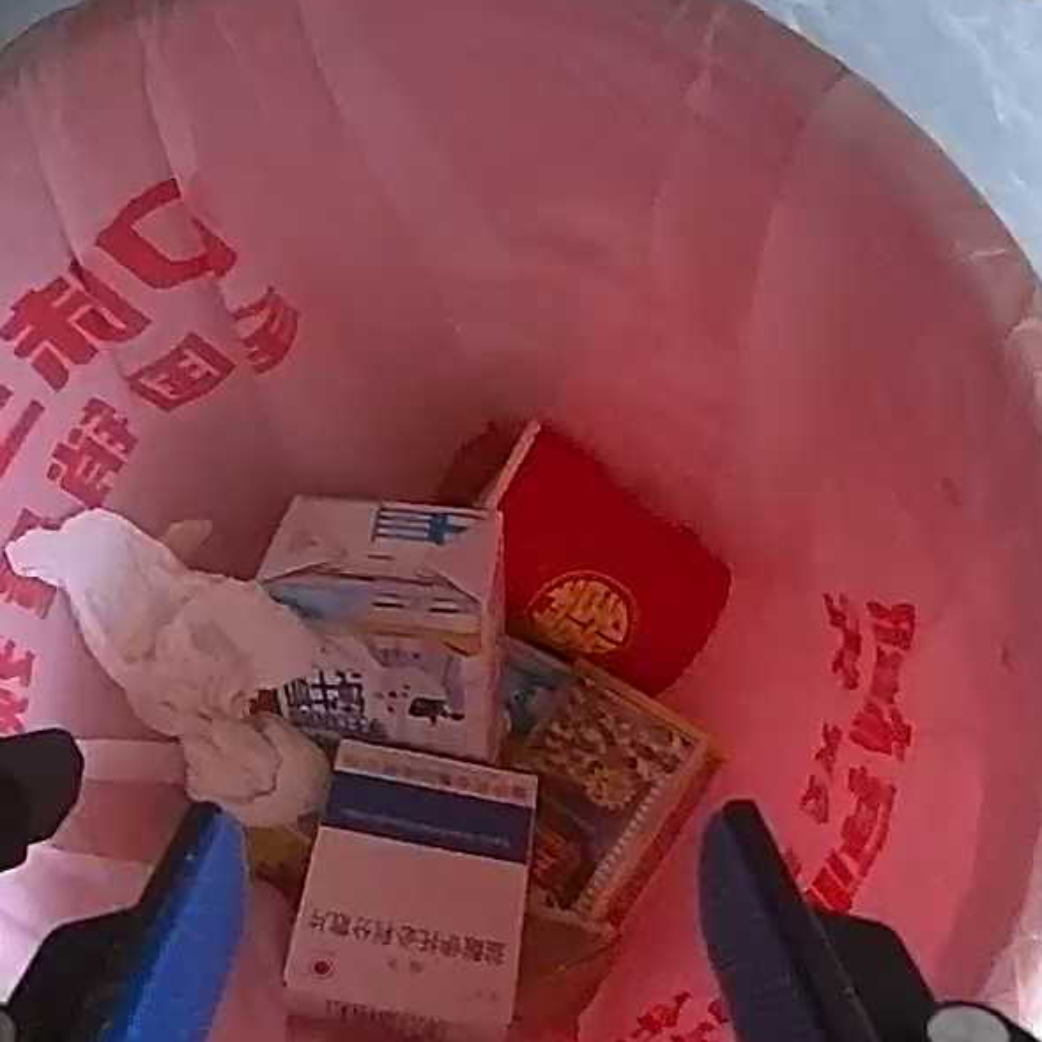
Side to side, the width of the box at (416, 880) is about 6.0 centimetres.
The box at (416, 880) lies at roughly 29.0 centimetres from the camera.
